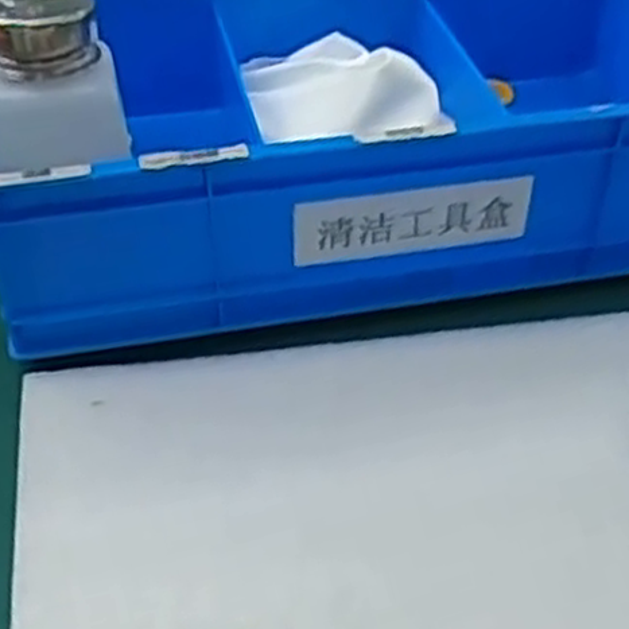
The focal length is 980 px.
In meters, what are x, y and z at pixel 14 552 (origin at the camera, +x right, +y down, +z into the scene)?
(-0.106, 0.084, 0.342)

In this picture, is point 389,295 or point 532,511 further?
point 389,295

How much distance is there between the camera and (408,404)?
383mm

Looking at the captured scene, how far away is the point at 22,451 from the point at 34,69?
0.457ft

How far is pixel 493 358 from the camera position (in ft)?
1.322

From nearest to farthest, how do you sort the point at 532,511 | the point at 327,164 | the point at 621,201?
the point at 532,511 < the point at 327,164 < the point at 621,201

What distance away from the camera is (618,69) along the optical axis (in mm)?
576

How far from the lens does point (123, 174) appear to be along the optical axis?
366 millimetres

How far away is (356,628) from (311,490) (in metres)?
0.056

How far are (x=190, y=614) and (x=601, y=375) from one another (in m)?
0.191

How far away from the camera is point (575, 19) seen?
22.91 inches

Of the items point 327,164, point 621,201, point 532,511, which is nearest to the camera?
point 532,511

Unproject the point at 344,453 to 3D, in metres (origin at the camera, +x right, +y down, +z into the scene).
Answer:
(0.011, 0.052, 0.364)

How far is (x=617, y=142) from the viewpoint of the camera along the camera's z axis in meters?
0.407

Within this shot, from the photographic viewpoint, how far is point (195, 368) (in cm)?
40.3

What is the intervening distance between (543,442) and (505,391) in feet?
0.093

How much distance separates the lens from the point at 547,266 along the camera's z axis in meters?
0.443

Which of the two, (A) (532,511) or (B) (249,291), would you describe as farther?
(B) (249,291)

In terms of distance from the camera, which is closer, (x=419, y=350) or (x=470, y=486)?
(x=470, y=486)

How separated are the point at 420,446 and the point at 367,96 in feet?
0.550

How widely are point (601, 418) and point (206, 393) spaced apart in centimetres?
15.6

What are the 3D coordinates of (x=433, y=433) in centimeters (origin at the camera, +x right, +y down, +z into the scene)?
(4.6, 4.6, 37.4)

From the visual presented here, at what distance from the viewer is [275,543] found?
1.113 feet
